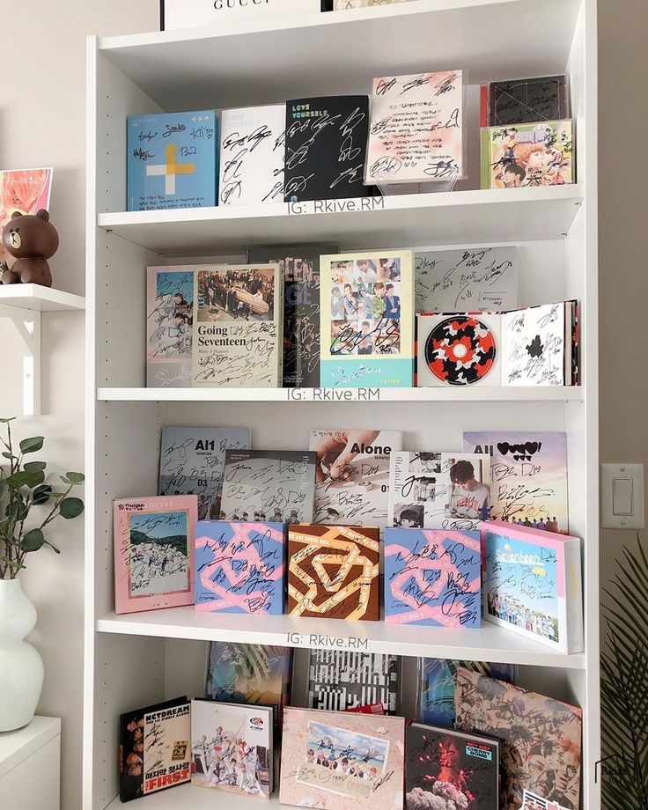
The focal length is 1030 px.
the pink album cover at <154, 552> width across	0.13 m
approx. length of the white album cover at <252, 155>	0.16 m
viewer distance to the blue album cover at <173, 160>	1.74 m
max dimension of the pink album cover at <154, 552>	0.19 m
the black album cover at <298, 308> length estimate	0.24 m
width across the blue album cover at <173, 160>	0.17 m
